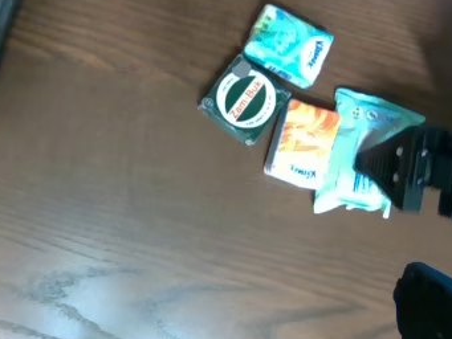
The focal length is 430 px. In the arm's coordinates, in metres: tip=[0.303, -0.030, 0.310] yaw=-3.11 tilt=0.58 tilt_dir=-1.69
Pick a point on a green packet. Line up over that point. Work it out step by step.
Green packet: pixel (248, 97)
Going straight down, the gripper lands at: (148, 209)
Gap right in the image ≈ 0.089 m
Gap up in the image ≈ 0.104 m
Image right, in the arm's axes = (cos(yaw), sin(yaw)) = (cos(-3.11), sin(-3.11)) = (-1.000, -0.032)
Image up, in the arm's axes = (-sin(yaw), cos(yaw)) = (0.032, -1.000)
Move = gap right × image right + gap up × image up = 0.089 × (-1.000, -0.032) + 0.104 × (0.032, -1.000) = (-0.086, -0.107) m
New position = tip + move = (0.303, -0.030) + (-0.086, -0.107) = (0.217, -0.137) m
Length of the move = √((-0.086)² + (-0.107)²) = 0.137 m
Lined up already (within 0.02 m)? 0.137 ≥ 0.02, so no
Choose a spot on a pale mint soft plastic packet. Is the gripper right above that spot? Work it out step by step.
Pale mint soft plastic packet: pixel (374, 118)
Going straight down, the gripper lands at: (148, 209)
Gap right in the image ≈ 0.212 m
Gap up in the image ≈ 0.088 m
Image right, in the arm's axes = (cos(yaw), sin(yaw)) = (cos(-3.11), sin(-3.11)) = (-1.000, -0.032)
Image up, in the arm's axes = (-sin(yaw), cos(yaw)) = (0.032, -1.000)
Move = gap right × image right + gap up × image up = 0.212 × (-1.000, -0.032) + 0.088 × (0.032, -1.000) = (-0.209, -0.095) m
New position = tip + move = (0.303, -0.030) + (-0.209, -0.095) = (0.094, -0.125) m
Length of the move = √((-0.209)² + (-0.095)²) = 0.230 m
Lined up (within 0.02 m)? 0.230 ≥ 0.02, so no
